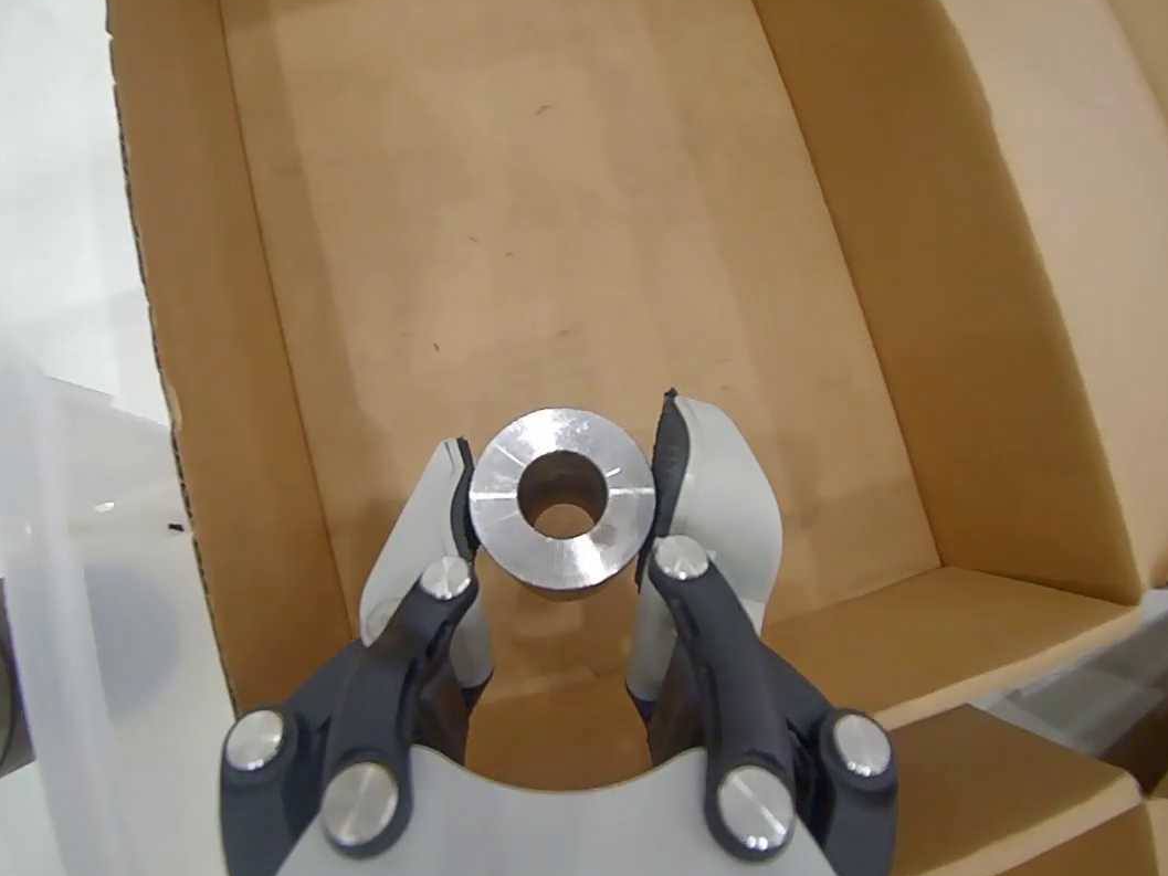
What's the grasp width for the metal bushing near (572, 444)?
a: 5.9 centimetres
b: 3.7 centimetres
b: 3.7 centimetres
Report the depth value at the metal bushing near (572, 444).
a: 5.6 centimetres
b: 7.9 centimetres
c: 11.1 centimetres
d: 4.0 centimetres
c: 11.1 centimetres
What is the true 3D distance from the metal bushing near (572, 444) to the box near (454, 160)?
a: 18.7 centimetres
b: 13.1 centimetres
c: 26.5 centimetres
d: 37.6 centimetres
b: 13.1 centimetres
